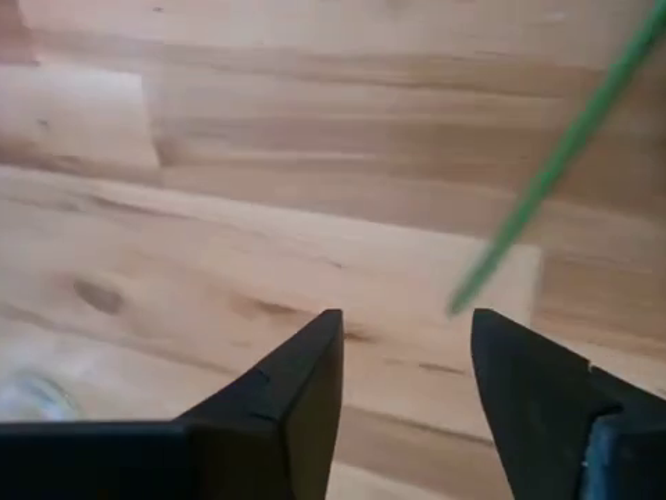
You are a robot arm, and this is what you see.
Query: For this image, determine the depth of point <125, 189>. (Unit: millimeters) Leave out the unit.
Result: 198
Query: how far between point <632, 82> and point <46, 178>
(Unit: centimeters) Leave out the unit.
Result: 23.2
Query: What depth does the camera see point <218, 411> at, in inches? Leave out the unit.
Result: 2.4
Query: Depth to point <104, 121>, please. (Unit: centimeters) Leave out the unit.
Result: 18.5
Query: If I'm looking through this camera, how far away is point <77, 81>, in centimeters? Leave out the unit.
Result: 18.2
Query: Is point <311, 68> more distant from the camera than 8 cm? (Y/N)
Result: Y
